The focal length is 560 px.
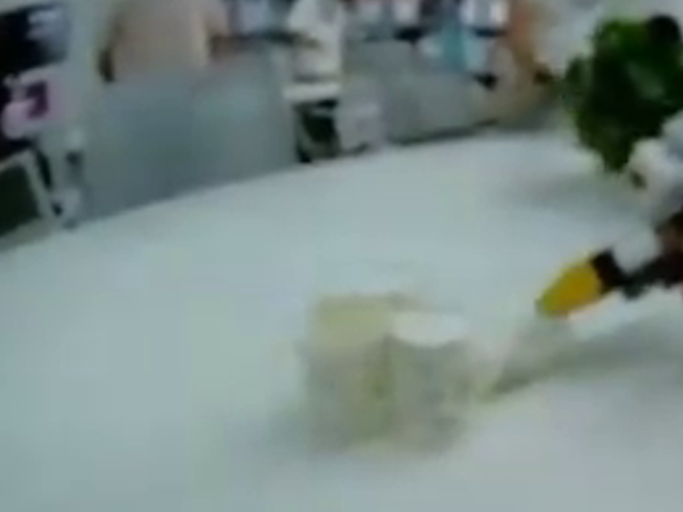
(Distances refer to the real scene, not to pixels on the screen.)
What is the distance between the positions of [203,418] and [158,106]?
0.840 metres

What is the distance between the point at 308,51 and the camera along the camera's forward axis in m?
3.947

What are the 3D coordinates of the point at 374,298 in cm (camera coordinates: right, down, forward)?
(2.4, 3.0, 39.7)

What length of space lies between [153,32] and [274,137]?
4.912 ft

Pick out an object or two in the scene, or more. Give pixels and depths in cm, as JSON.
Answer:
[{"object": "tilted white cup", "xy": [432, 382], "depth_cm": 33.5}, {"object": "green plant", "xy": [652, 82], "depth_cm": 65.5}, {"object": "white table", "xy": [166, 489], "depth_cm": 35.4}]

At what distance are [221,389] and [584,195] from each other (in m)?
0.694

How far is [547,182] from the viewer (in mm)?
969

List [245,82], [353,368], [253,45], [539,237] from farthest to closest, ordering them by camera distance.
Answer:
[253,45]
[245,82]
[539,237]
[353,368]

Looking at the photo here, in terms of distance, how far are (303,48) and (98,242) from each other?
11.157 feet

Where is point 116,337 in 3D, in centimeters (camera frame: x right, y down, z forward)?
(-25.3, 7.5, 57.8)

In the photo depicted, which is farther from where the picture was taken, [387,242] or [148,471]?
[387,242]

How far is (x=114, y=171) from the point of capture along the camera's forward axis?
3.507 feet

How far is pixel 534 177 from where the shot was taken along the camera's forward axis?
100.1 cm

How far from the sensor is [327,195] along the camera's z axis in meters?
0.974

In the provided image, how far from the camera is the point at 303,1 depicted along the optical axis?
3942mm

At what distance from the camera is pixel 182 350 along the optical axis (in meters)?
0.531

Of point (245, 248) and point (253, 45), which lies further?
point (253, 45)

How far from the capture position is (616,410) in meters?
0.360
